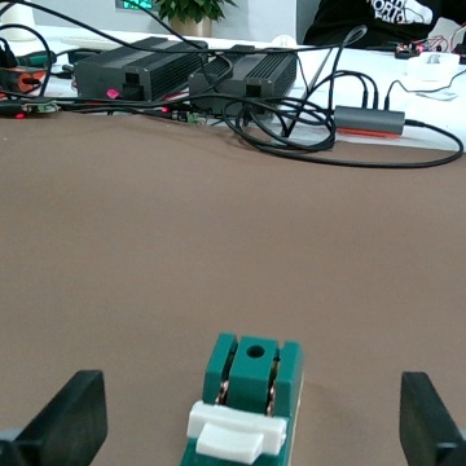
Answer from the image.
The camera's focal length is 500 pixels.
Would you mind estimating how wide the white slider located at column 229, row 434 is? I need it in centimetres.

~1.8 centimetres

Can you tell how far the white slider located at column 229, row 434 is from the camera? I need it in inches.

~7.6 inches

